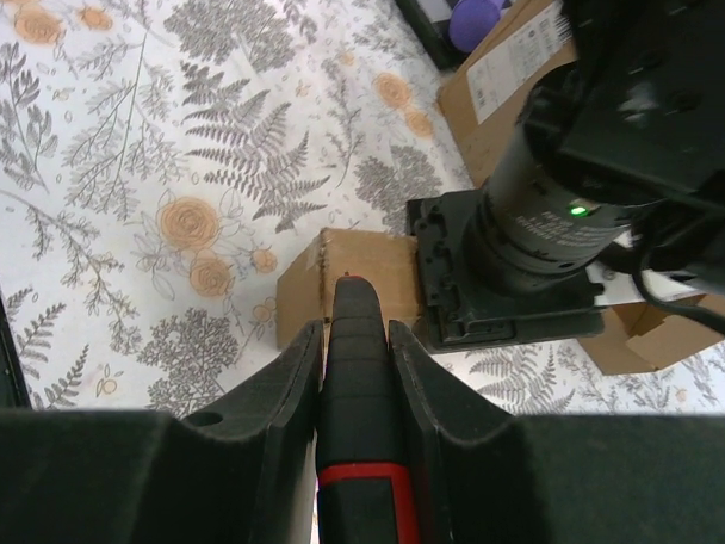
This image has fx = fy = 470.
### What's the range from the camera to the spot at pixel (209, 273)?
0.319 meters

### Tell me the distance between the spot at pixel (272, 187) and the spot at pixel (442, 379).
0.292 meters

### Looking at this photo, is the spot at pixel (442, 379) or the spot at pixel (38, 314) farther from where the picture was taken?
The spot at pixel (38, 314)

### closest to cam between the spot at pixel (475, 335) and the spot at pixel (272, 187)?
The spot at pixel (475, 335)

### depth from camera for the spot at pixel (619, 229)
0.161 meters

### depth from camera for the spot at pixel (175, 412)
0.283 meters

